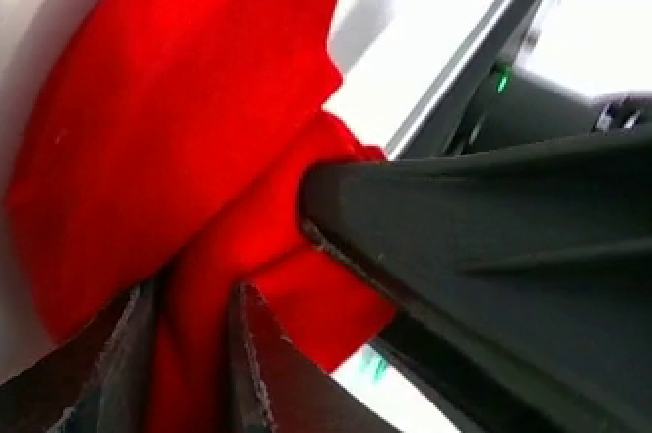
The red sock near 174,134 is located 4.2 centimetres from the end effector's fingertips.
